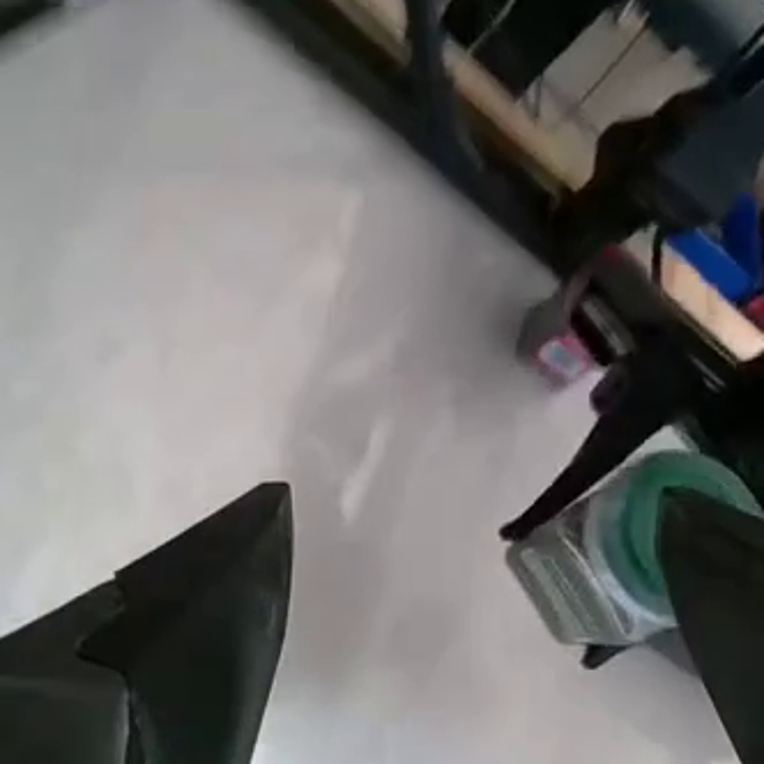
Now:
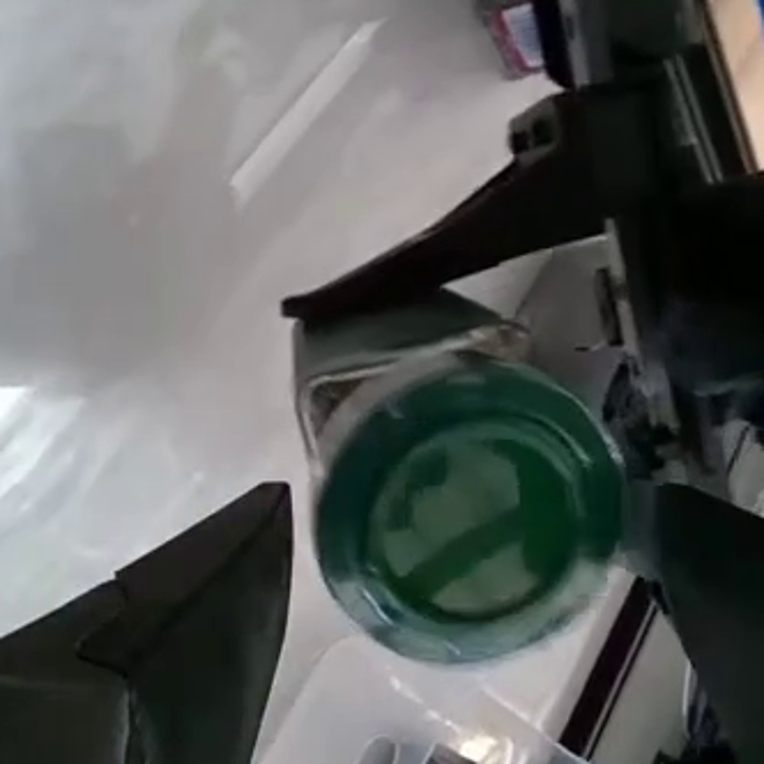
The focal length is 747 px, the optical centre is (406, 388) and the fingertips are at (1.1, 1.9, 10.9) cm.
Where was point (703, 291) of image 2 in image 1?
[746, 431]
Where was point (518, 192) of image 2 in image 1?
[616, 419]
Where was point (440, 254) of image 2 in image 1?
[584, 470]
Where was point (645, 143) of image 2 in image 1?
[677, 367]
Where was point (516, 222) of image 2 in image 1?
[617, 438]
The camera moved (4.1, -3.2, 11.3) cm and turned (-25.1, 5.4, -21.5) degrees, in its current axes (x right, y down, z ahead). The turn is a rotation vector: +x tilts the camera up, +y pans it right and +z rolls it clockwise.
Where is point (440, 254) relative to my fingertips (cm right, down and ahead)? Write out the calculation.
Match in image 1: (584, 470)
Lens distortion: small
Corrected for the turn = (584, 470) rotated by (25.1, -5.4, 21.5) degrees = (535, 192)
Disparity in x = 535 − 440 = 95 px
Pixels from centre = 535 − 406 = 129 px
Depth = (focal length × move right − pixels from centre × move ahead) / disparity = (747 × 4.1 − 129 × 11.3) / 95 = (3062.7 − 1457.7) / 95 = 1605 / 95 = 16.9 cm
Right of the camera = (x − centre x) × depth / focal length = (440 − 406) × 16.9 / 747 = 0.8 cm
Down from the camera = (y − centre y) × depth / focal length = (254 − 388) × 16.9 / 747 = -3.0 cm
From the fingertips = (right, down, depth) − fingertips = (0.8, -3.0, 16.9) − (1.1, 1.9, 10.9) = (-0.3, -4.9, 6.0) cm
Would closing now pinch that exact spot? no
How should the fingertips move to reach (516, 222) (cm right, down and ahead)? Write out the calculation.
Match in image 1: (617, 438)
Lens distortion: small
Corrected for the turn = (617, 438) rotated by (25.1, -5.4, 21.5) degrees = (580, 174)
Disparity in x = 580 − 516 = 64 px
Pixels from centre = 580 − 406 = 174 px
Depth = (focal length × move right − pixels from centre × move ahead) / disparity = (747 × 4.1 − 174 × 11.3) / 64 = (3062.7 − 1966.2) / 64 = 1096.5 / 64 = 17.1 cm
Right of the camera = (x − centre x) × depth / focal length = (516 − 406) × 17.1 / 747 = 2.5 cm
Down from the camera = (y − centre y) × depth / focal length = (222 − 388) × 17.1 / 747 = -3.8 cm
From the fingertips = (right, down, depth) − fingertips = (2.5, -3.8, 17.1) − (1.1, 1.9, 10.9) = (1.4, -5.7, 6.2) cm
Would closing now pinch that exact spot? no
